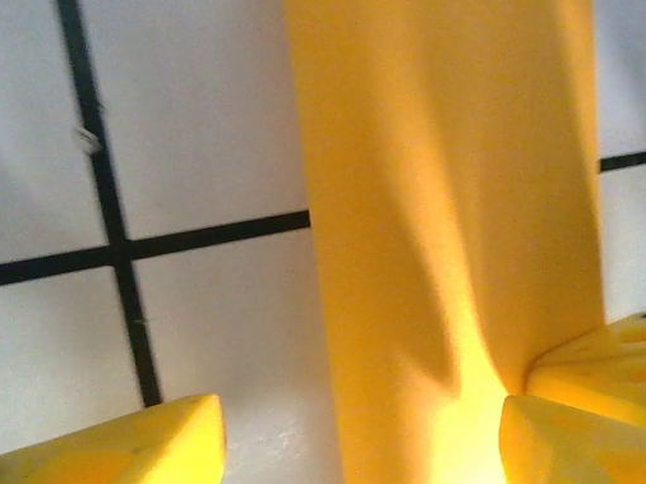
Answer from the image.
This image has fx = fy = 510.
What's the depth of pixel column 609, row 441 in this frame? Roughly is fine.
70 millimetres.
Depth of the paper at column 444, row 118 from the viewer? Roughly is fine.
115 millimetres.
How far away from the viewer does pixel column 64, row 227 sit? Roughly is fine.
93 millimetres.
Quick one: pixel column 562, row 42 or pixel column 3, row 362, which is farther out from the camera?
Pixel column 562, row 42.
